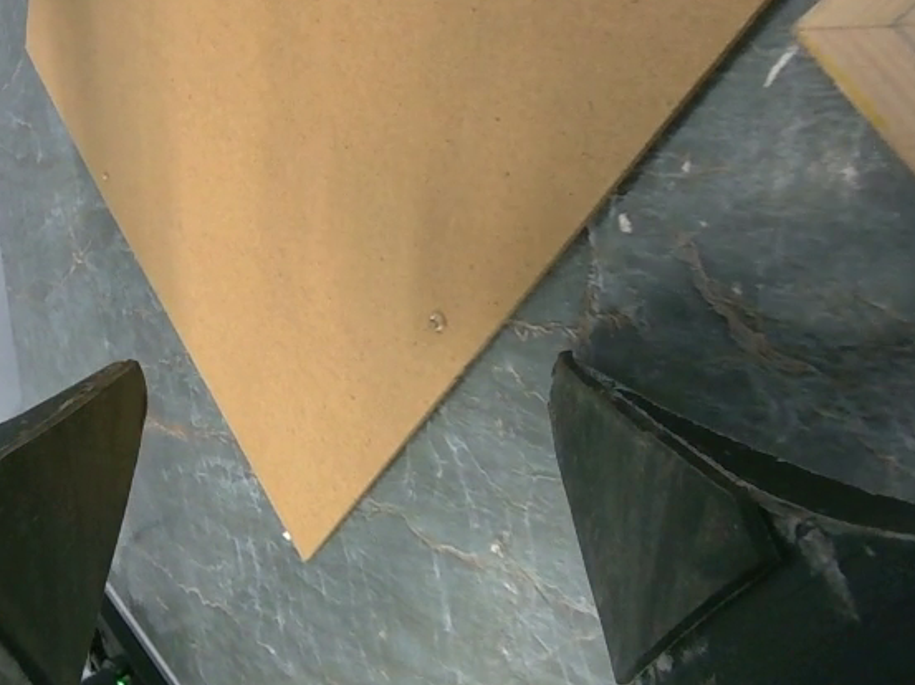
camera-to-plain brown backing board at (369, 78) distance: 0.18 metres.
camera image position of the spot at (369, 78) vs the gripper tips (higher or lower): Higher.
